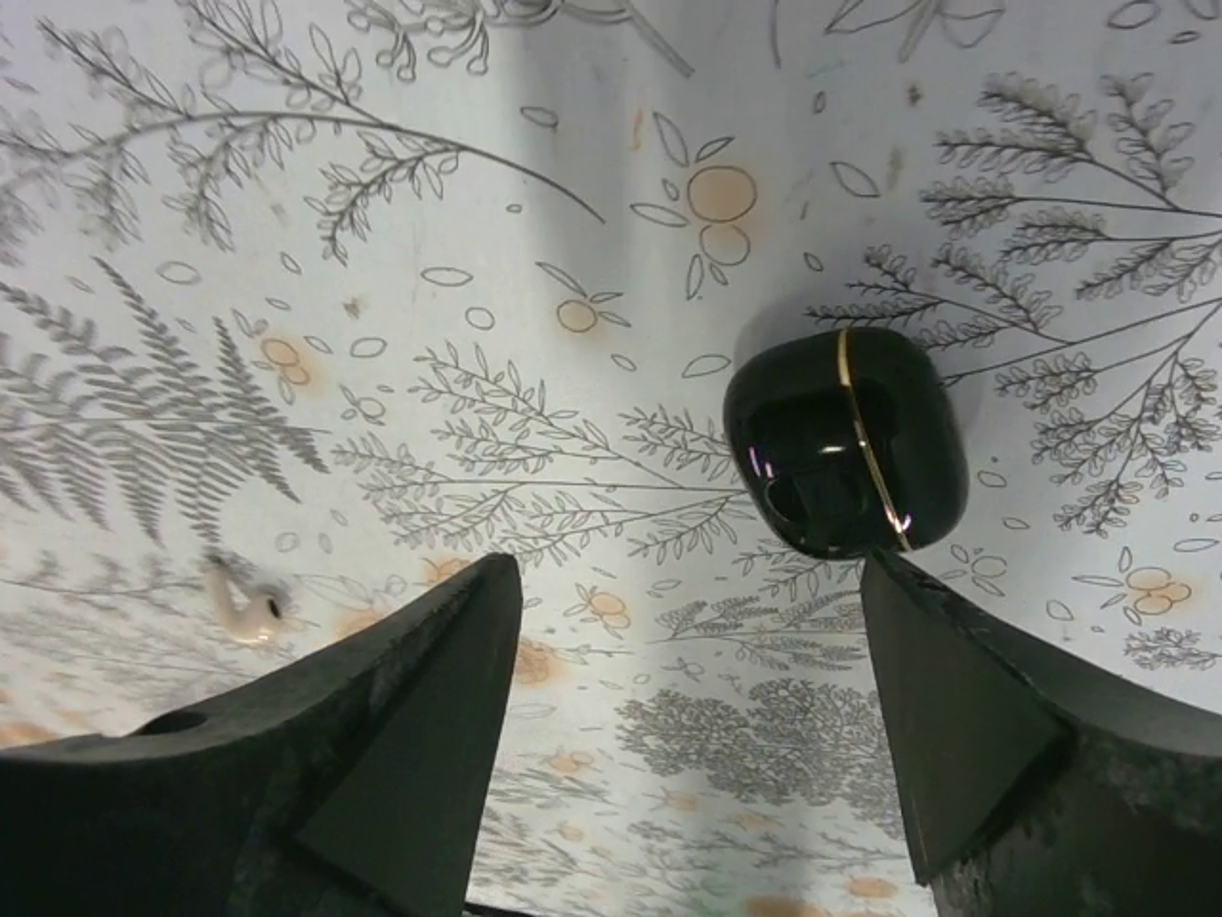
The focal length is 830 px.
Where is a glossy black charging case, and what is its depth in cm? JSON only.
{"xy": [837, 411], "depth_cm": 15.5}
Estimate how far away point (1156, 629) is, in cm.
20.8
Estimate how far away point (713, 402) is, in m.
0.18
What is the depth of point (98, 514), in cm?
25.9
